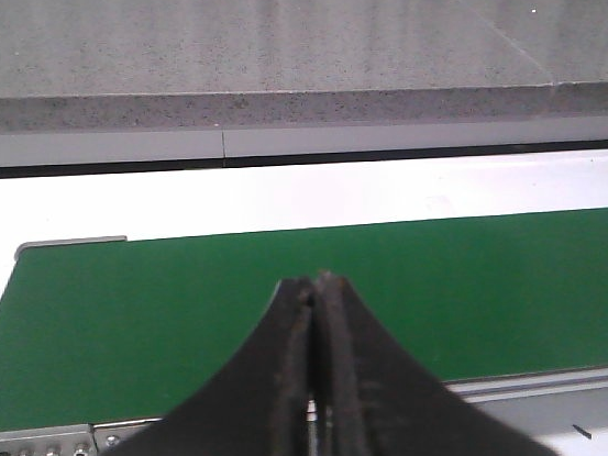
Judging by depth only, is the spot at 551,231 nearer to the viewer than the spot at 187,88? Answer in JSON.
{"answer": true}
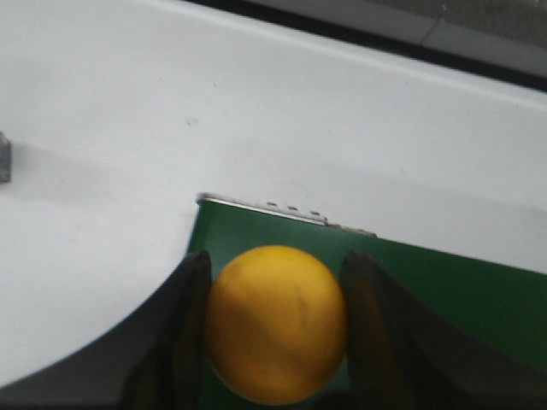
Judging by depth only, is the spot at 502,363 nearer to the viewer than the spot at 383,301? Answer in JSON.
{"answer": true}
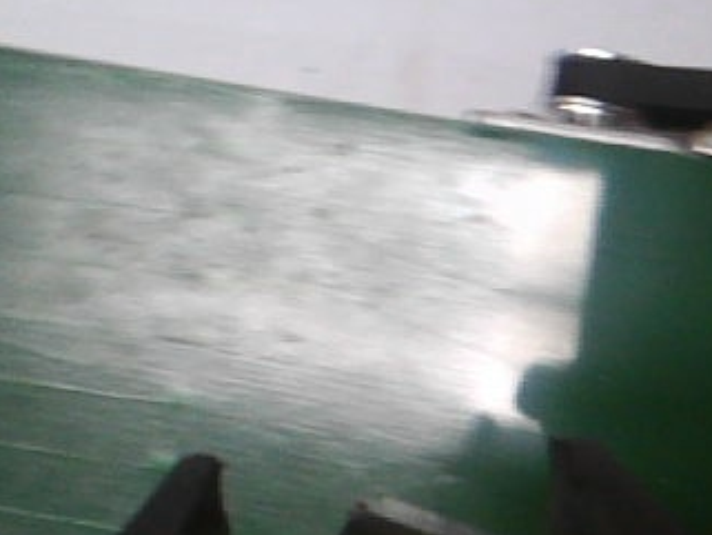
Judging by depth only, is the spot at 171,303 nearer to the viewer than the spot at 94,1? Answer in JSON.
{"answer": true}
